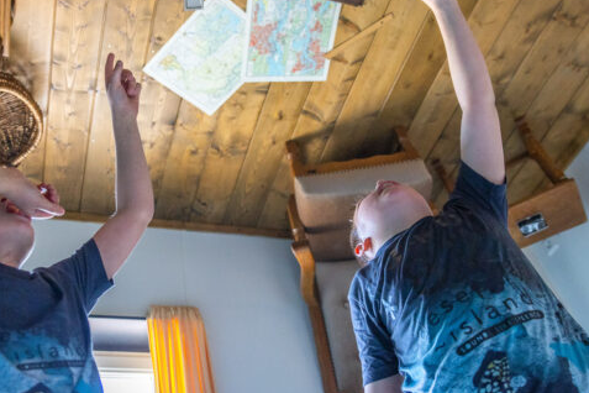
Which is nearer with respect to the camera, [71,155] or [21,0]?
[21,0]

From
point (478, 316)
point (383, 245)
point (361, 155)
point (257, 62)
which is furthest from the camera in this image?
point (361, 155)

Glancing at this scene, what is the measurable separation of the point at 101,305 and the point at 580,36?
6.79 feet

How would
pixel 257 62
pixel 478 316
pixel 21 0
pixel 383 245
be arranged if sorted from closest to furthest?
1. pixel 478 316
2. pixel 383 245
3. pixel 21 0
4. pixel 257 62

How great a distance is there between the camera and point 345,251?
2.84 meters

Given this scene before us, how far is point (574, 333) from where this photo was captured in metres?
1.19

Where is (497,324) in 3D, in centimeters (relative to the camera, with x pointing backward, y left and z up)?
(-114, -32, -20)

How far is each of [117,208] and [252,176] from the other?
5.02ft

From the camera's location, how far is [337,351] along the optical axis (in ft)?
8.89

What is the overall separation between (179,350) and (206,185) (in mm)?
727

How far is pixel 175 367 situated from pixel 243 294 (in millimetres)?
518

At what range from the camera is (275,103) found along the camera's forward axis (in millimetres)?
2610

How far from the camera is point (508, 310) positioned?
1155 millimetres

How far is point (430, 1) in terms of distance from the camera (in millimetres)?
1565

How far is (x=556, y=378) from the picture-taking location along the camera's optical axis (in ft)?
3.56

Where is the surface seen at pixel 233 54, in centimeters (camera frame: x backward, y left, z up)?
(-240, 21, 49)

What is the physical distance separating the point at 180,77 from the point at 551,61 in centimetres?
145

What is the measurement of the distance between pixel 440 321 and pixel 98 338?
1.67 m

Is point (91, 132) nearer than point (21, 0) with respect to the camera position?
No

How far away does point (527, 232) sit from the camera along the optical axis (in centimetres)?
284

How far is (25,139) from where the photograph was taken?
206 centimetres

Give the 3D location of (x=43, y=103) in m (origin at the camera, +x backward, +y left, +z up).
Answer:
(-2.38, 0.88, 0.33)

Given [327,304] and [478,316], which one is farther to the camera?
[327,304]
